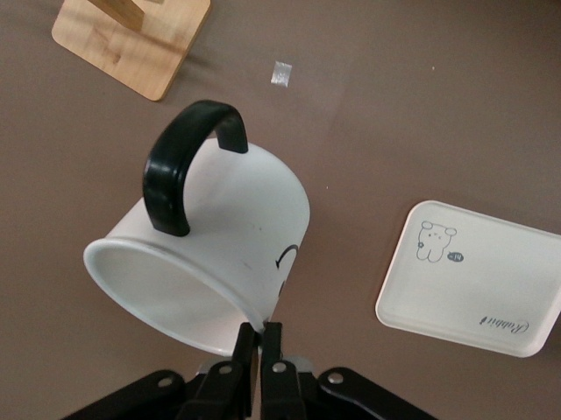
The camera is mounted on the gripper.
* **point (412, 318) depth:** 56.8 centimeters
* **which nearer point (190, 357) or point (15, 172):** Point (15, 172)
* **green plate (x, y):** Green plate not visible
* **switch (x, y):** Not in the image
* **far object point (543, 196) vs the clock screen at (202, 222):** Clock screen not found
